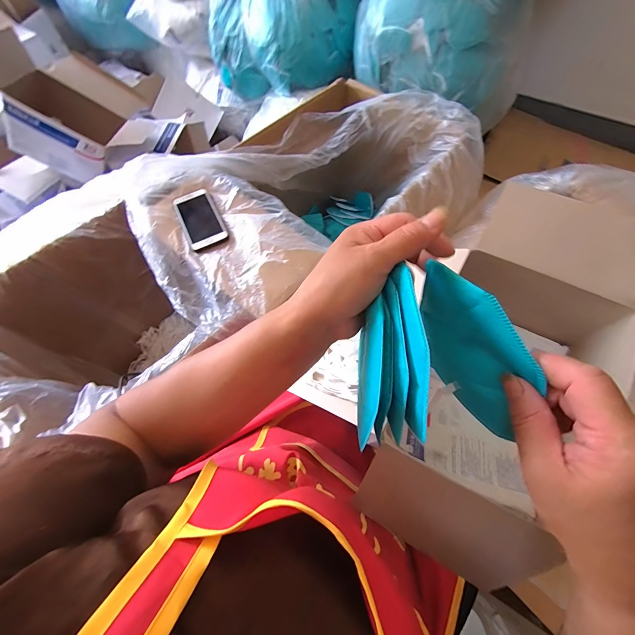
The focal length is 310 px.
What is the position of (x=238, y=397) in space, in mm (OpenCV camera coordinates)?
(-66, 67, 257)

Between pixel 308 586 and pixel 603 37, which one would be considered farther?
pixel 603 37

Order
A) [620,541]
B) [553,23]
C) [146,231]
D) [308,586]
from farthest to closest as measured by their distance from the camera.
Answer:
[553,23] > [146,231] > [308,586] > [620,541]

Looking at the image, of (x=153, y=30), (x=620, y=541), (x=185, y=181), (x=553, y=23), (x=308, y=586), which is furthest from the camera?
(x=153, y=30)

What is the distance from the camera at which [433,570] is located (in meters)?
0.382

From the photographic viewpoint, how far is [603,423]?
0.518 ft

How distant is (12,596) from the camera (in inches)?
4.94

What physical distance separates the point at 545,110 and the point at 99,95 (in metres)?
1.944

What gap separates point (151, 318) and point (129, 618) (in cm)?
96.3

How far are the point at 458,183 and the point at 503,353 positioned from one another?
72.4cm

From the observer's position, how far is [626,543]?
0.153 meters

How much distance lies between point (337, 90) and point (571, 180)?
690mm

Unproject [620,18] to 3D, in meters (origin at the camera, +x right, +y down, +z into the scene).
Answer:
(1.144, -1.127, 1.157)

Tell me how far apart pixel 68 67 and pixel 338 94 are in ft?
3.214

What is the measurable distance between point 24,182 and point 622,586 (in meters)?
1.572

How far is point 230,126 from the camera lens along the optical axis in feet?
4.813

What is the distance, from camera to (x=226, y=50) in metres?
1.214

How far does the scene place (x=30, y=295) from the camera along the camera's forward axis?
0.664 metres

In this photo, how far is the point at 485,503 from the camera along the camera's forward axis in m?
0.282

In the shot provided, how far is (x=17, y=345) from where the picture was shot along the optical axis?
617mm

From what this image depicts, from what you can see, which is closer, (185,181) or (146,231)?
(146,231)

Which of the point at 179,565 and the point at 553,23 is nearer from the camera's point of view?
the point at 179,565

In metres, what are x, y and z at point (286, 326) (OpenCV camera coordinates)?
(-0.023, 0.006, 0.228)
